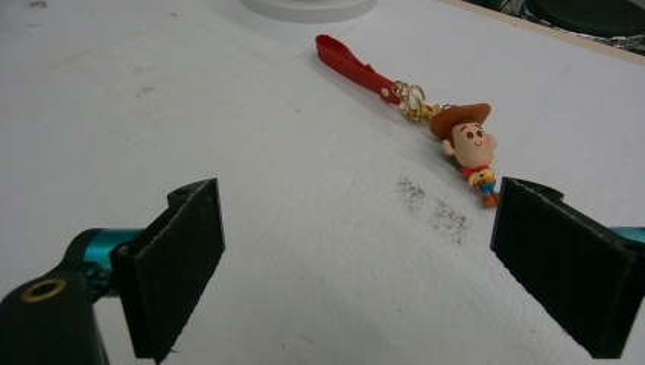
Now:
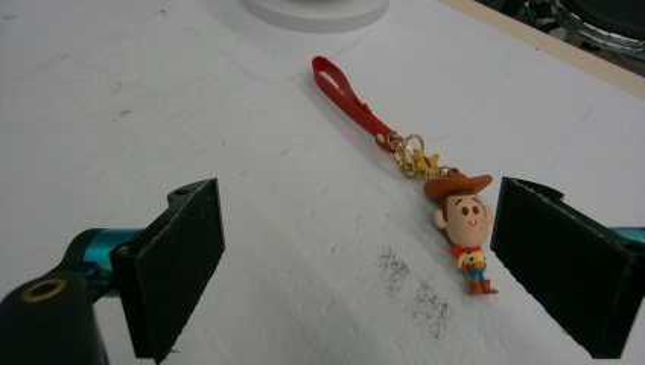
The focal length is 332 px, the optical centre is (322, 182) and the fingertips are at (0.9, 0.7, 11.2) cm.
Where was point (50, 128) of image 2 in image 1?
[80, 105]
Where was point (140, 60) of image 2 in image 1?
[157, 50]
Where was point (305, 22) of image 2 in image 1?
[304, 13]
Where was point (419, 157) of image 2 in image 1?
[421, 105]
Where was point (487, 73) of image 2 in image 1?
[473, 45]
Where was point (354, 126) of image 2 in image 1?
[359, 89]
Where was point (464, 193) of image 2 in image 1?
[467, 122]
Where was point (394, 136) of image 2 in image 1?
[398, 83]
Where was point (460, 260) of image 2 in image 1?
[471, 180]
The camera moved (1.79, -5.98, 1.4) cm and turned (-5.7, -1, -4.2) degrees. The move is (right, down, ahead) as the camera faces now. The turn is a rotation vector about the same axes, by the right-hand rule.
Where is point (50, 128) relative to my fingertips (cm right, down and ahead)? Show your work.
Same point in image 1: (80, 105)
Lens distortion: small
Corrected for the turn = (80, 105) rotated by (5.7, 1, 4.2) degrees = (89, 53)
Parallax in y = 53 - 128 = -75 px
Pixels from centre = 53 - 182 = -129 px
Depth = (focal length * move down - pixels from centre * move ahead) / parallax = (332 * (-5.98) - (-129) * 1.4) / (-75) = (-1985.36 - (-180.6)) / (-75) = -1804.76 / (-75) = 24.1 cm
Right of the camera ~ -19.9 cm
Down from the camera ~ -3.9 cm
Offset = (right, down, depth) - fingertips = (-19.9, -3.9, 24.1) - (0.9, 0.7, 11.2) = (-20.8, -4.6, 12.9) cm
Between the fingers? no
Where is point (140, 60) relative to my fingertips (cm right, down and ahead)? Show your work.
Same point in image 1: (157, 50)
Lens distortion: small
Corrected for the turn = (157, 50) rotated by (5.7, 1, 4.2) degrees = (168, -1)
Parallax in y = -1 - 60 = -61 px
Pixels from centre = -1 - 182 = -183 px
Depth = (focal length * move down - pixels from centre * move ahead) / parallax = (332 * (-5.98) - (-183) * 1.4) / (-61) = (-1985.36 - (-256.2)) / (-61) = -1729.16 / (-61) = 28.3 cm
Right of the camera ~ -15.6 cm
Down from the camera ~ -10.6 cm
Offset = (right, down, depth) - fingertips = (-15.6, -10.6, 28.3) - (0.9, 0.7, 11.2) = (-16.5, -11.3, 17.1) cm
Between the fingers? no
